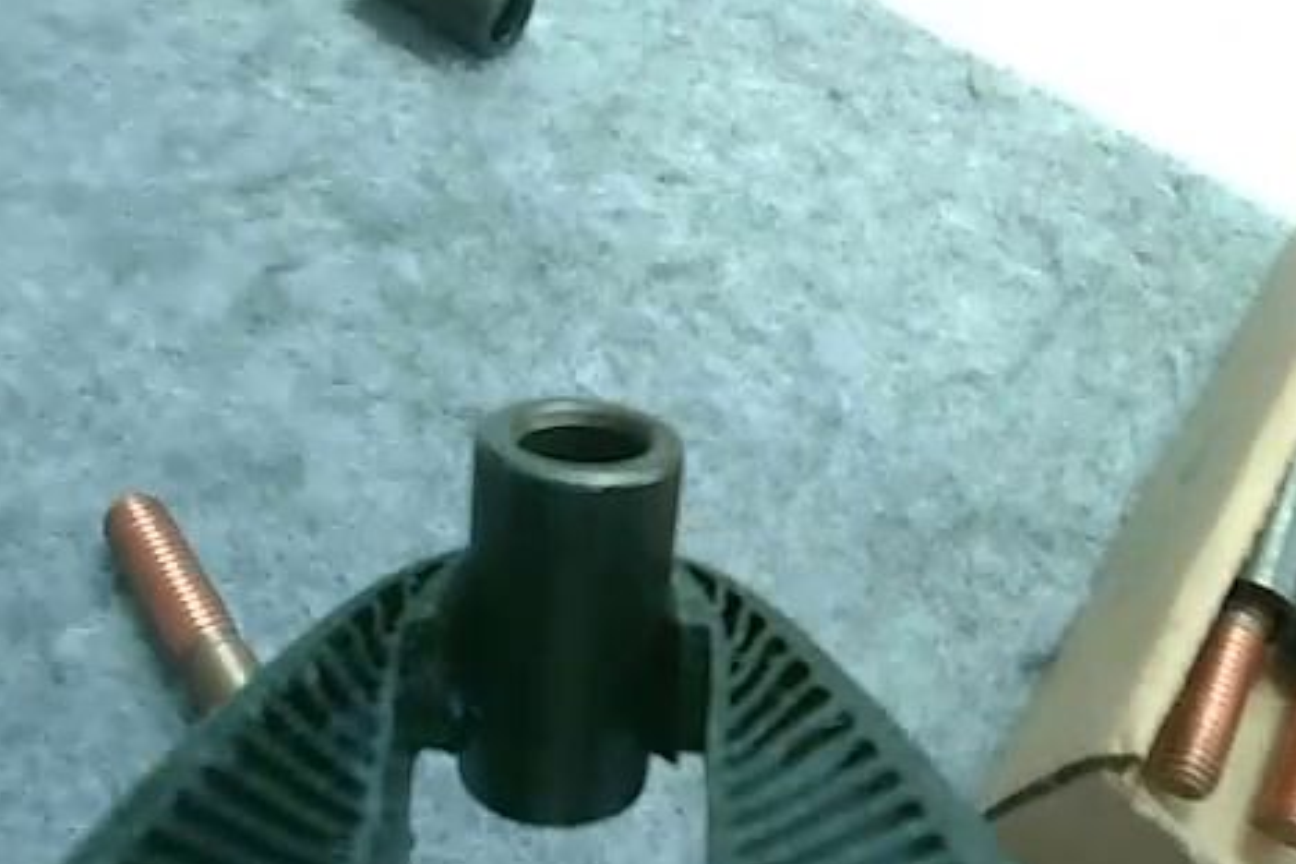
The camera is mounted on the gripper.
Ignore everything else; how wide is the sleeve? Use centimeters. Approx. 2.1 cm.
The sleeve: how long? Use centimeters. Approx. 3.9 cm.
